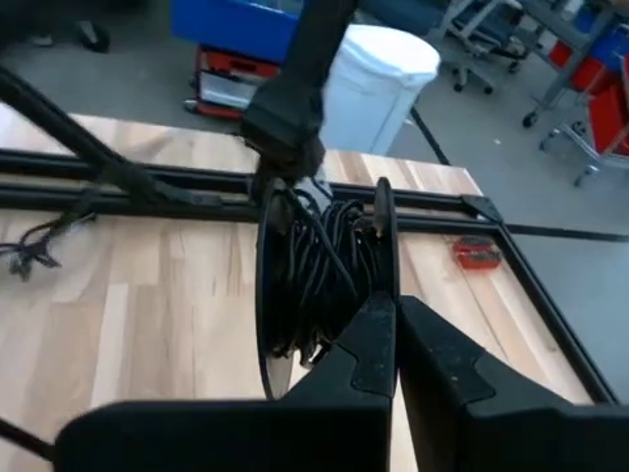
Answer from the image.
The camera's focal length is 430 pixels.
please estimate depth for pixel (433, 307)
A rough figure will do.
~0.5 meters
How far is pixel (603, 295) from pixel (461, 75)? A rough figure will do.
~2.1 meters
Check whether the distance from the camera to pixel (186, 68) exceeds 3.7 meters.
no
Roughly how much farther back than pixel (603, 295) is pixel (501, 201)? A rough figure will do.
~0.3 meters
